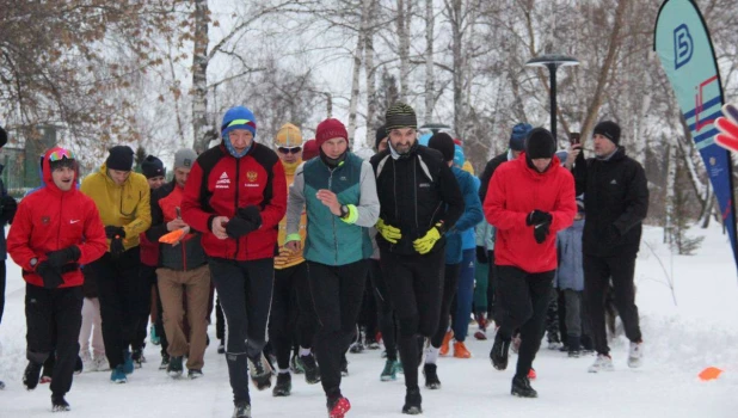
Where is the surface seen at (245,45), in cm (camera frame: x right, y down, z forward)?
(-332, -438, 2619)

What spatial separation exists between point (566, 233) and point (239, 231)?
4.79m

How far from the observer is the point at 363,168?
22.0ft

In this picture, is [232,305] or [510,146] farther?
[510,146]

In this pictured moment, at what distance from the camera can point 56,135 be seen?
691 inches

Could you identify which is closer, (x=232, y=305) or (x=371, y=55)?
(x=232, y=305)

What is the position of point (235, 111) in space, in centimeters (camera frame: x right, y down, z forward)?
(-91, -67, 668)

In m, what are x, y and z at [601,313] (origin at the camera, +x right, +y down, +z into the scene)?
(2.02, 0.91, 8.47)

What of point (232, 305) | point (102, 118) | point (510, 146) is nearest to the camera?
point (232, 305)

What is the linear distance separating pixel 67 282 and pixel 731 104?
471 centimetres

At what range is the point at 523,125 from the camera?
31.8ft

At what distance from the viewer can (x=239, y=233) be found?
6.26 meters

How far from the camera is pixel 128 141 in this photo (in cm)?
1767

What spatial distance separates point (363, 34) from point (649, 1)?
30.0 ft

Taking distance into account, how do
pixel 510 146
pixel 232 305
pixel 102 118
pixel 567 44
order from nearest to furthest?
pixel 232 305 → pixel 510 146 → pixel 102 118 → pixel 567 44

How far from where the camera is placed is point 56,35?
44.4ft

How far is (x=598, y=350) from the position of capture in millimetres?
8547

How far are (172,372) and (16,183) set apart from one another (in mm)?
25616

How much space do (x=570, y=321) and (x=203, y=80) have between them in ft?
44.6

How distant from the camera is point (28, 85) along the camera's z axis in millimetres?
13367

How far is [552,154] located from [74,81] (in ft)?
31.6

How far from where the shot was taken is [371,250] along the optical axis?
686cm

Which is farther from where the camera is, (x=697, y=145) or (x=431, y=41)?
(x=431, y=41)
